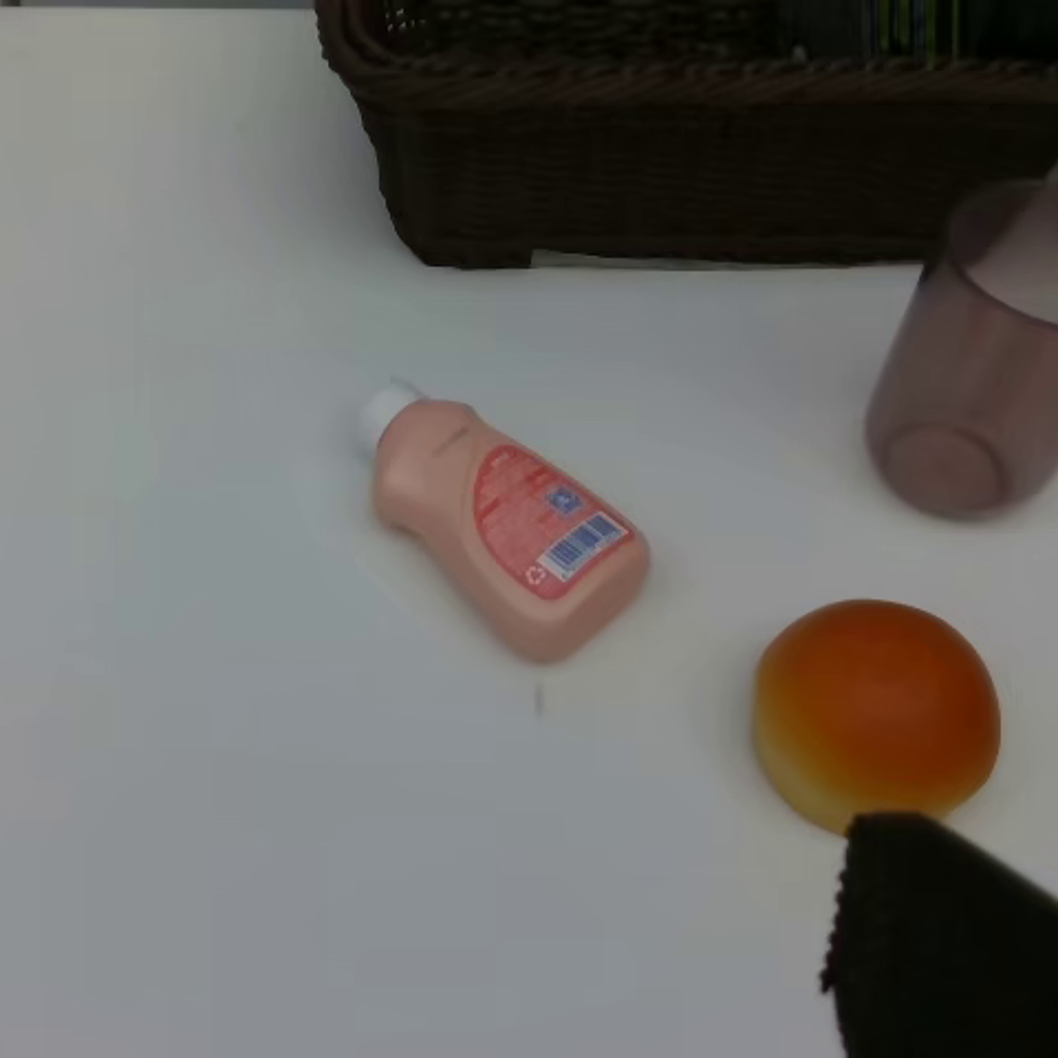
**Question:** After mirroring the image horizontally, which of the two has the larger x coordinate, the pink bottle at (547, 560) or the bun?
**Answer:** the pink bottle

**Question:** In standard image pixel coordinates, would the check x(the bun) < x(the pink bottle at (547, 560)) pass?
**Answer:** no

